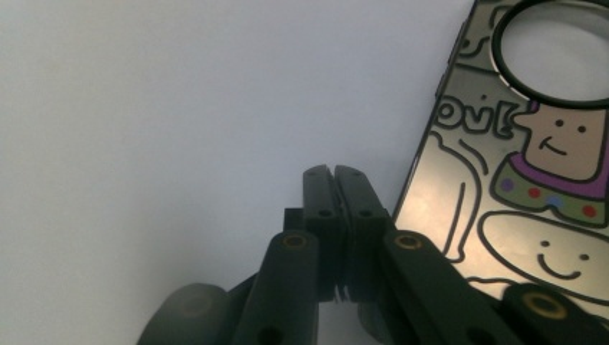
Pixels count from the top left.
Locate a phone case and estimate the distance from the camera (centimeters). (530, 166), 11.1 centimeters
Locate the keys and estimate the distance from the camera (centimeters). This photo doesn't show any keys.
